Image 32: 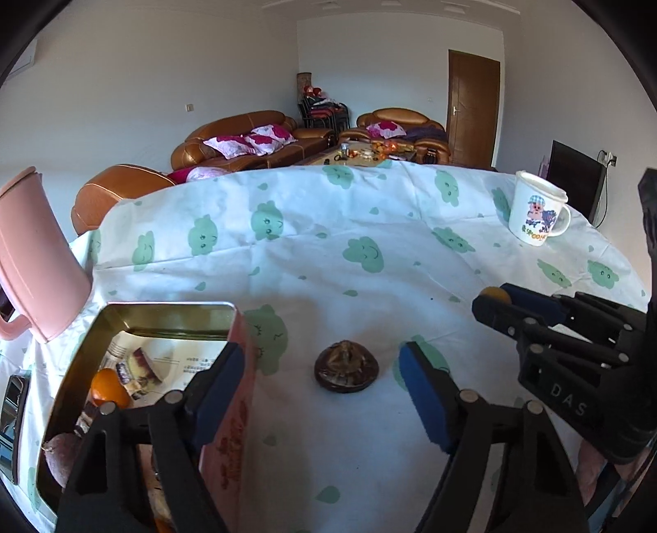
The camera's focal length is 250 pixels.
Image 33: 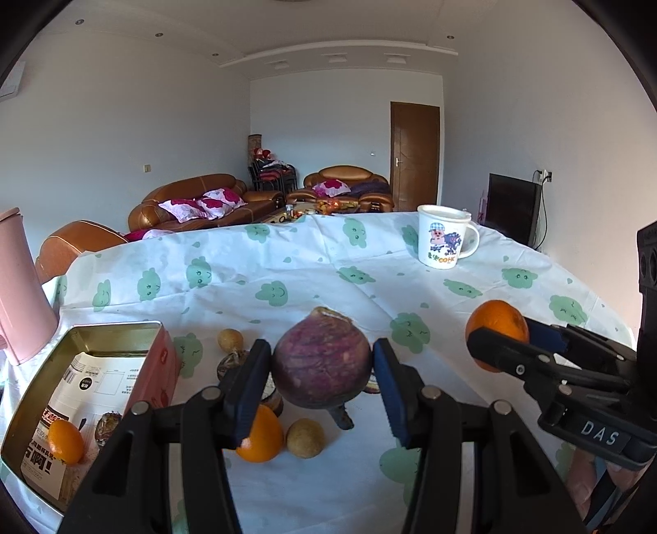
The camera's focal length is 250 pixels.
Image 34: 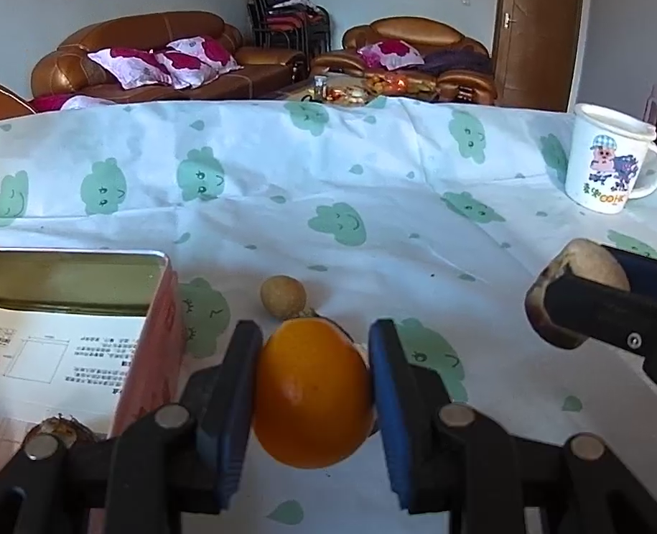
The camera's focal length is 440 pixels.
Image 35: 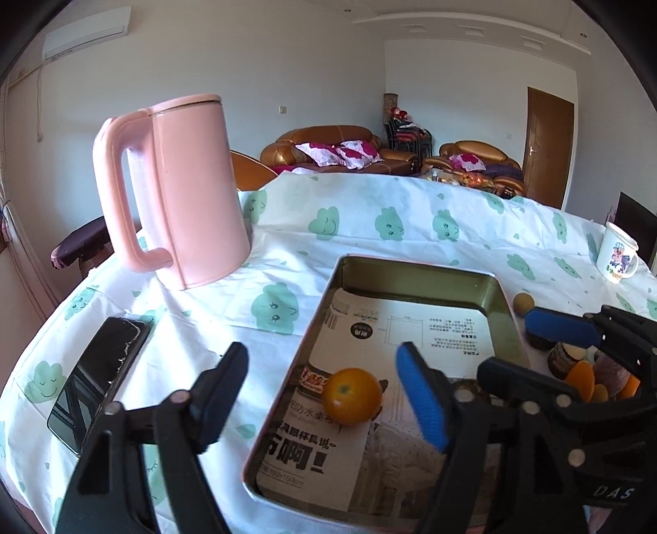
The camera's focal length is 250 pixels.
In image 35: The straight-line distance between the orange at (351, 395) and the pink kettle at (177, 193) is 9 inches.
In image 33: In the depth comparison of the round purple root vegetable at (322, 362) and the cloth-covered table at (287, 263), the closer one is the round purple root vegetable.
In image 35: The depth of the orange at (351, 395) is 5 inches.
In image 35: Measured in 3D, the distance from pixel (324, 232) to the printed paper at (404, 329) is 8 inches.
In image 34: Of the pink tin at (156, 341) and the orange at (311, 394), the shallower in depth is the orange.
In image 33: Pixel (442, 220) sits 14 inches from the camera.
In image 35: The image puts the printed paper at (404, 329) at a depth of 8 inches.
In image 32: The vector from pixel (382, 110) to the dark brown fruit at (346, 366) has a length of 163 inches.
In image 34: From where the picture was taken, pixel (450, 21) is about 146 inches away.
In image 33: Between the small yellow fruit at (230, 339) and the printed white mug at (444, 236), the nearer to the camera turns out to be the small yellow fruit.
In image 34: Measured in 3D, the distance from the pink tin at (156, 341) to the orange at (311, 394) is 4 inches.
